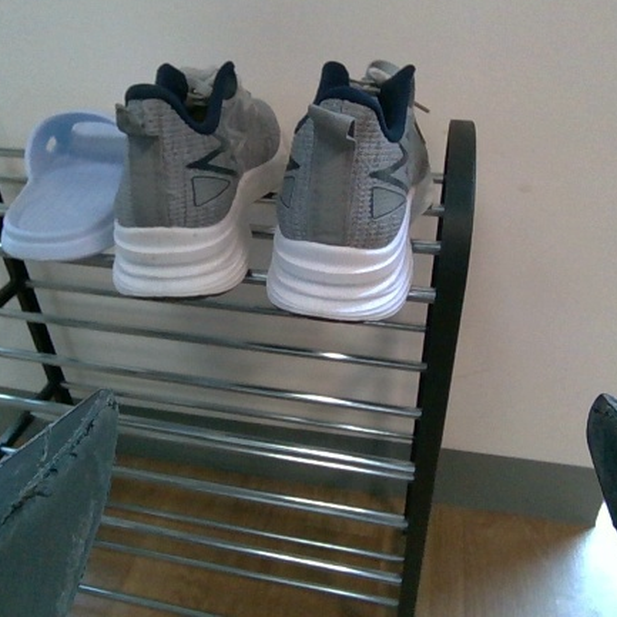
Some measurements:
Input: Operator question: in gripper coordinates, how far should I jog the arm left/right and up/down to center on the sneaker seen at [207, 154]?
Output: Move 6.6 centimeters left and 3.1 centimeters down.
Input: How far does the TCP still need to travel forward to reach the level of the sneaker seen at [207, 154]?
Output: About 24.4 centimeters.
